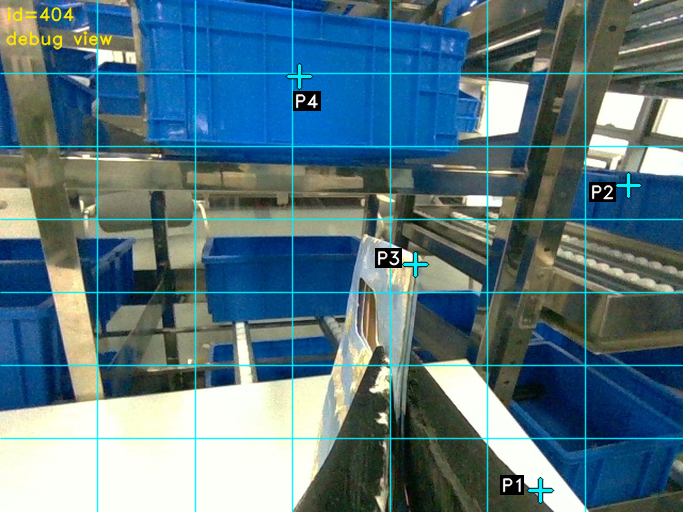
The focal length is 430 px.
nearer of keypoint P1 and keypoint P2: keypoint P1
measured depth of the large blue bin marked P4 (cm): 52.9
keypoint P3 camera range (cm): 8.9
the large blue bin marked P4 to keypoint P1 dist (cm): 60.4
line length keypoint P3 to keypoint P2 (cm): 134.9
